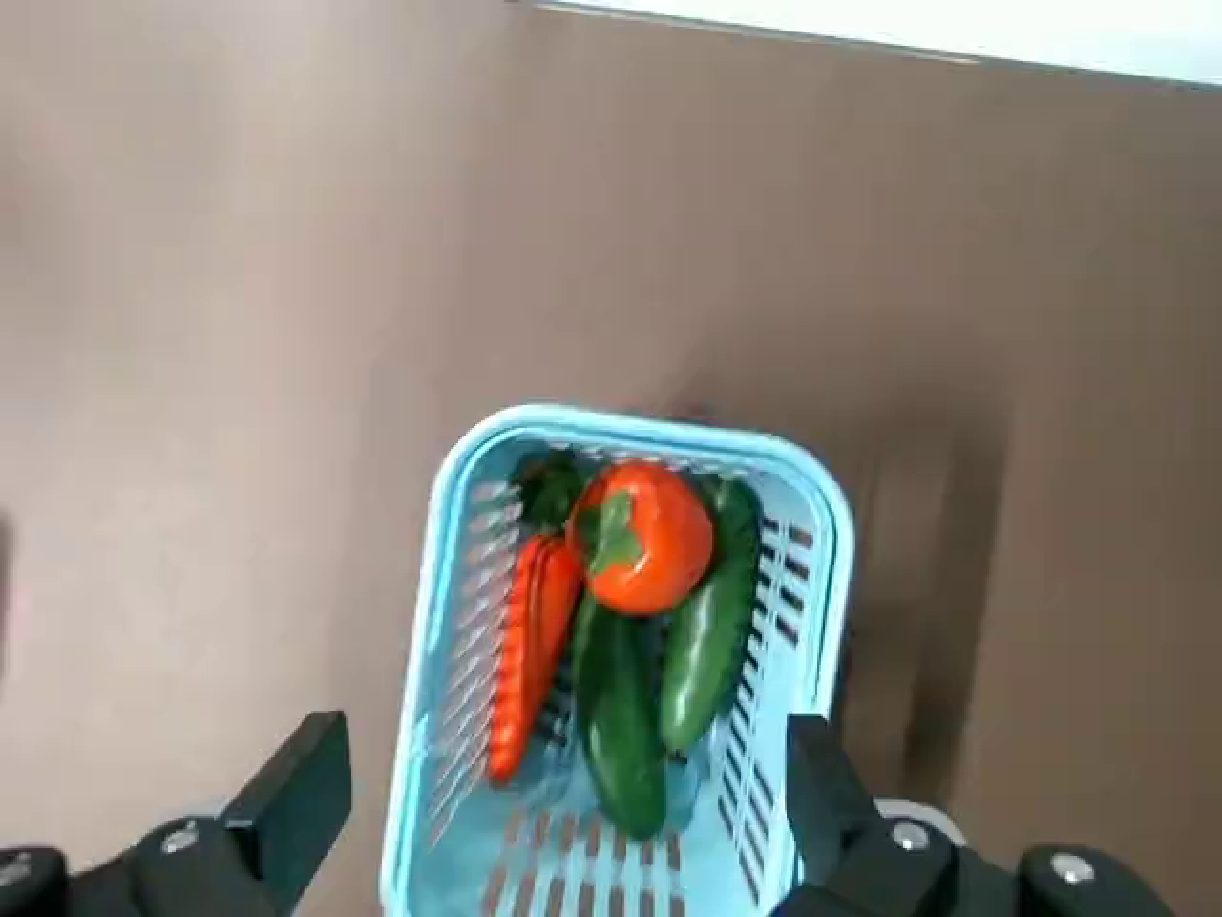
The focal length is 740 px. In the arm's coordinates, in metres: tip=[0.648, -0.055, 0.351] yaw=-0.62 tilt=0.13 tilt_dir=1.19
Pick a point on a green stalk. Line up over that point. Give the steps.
Green stalk: at (611, 533)
Where the gripper would land: (615, 563)
Gap right in the picture ≈ -0.002 m
Gap up in the picture ≈ 0.016 m
Picture right, in the arm's axes = (cos(yaw), sin(yaw)) = (cos(-0.62), sin(-0.62)) = (0.814, -0.581)
Picture up, in the arm's axes = (-sin(yaw), cos(yaw)) = (0.581, 0.814)
Move = gap right × picture right + gap up × picture up = -0.002 × (0.814, -0.581) + 0.016 × (0.581, 0.814) = (0.008, 0.014) m
Target = tip + move = (0.648, -0.055) + (0.008, 0.014) = (0.656, -0.041) m
Distance to move = √(0.008² + 0.014²) = 0.016 m
Lined up before the move (within 0.02 m)? 0.016 < 0.02, so yes
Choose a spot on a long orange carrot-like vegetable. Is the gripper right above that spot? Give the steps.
Long orange carrot-like vegetable: at (526, 650)
Where the gripper would land: (615, 563)
Gap right in the picture ≈ -0.058 m
Gap up in the picture ≈ -0.060 m
Picture right, in the arm's axes = (cos(yaw), sin(yaw)) = (cos(-0.62), sin(-0.62)) = (0.814, -0.581)
Picture up, in the arm's axes = (-sin(yaw), cos(yaw)) = (0.581, 0.814)
Move = gap right × picture right + gap up × picture up = -0.058 × (0.814, -0.581) + (-0.060) × (0.581, 0.814) = (-0.082, -0.015) m
Target = tip + move = (0.648, -0.055) + (-0.082, -0.015) = (0.566, -0.070) m
Distance to move = √((-0.082)² + (-0.015)²) = 0.083 m
Lined up (within 0.02 m)? 0.083 ≥ 0.02, so no
